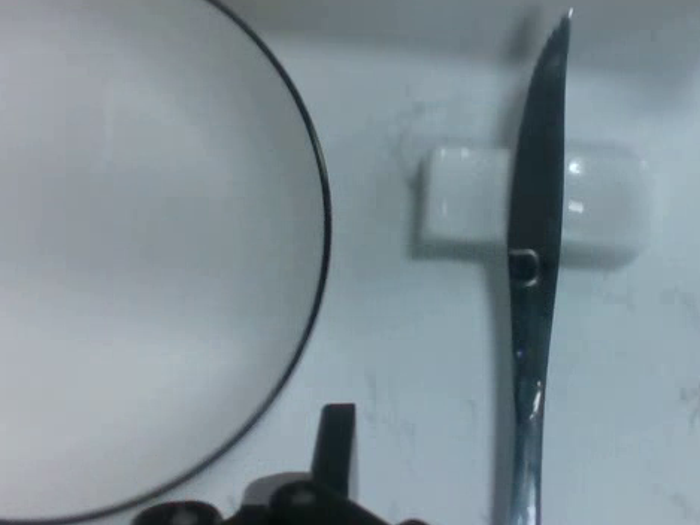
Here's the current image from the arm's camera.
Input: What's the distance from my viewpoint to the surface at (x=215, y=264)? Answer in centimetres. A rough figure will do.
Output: About 30 cm.
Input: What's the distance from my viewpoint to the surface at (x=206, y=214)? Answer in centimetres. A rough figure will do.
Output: About 30 cm.
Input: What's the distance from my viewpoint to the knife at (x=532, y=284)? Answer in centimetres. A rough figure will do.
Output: About 29 cm.
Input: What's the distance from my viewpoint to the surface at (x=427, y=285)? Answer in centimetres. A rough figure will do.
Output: About 30 cm.
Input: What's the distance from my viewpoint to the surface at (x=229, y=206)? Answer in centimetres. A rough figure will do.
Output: About 30 cm.
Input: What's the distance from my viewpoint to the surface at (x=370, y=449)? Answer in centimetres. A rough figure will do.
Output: About 30 cm.
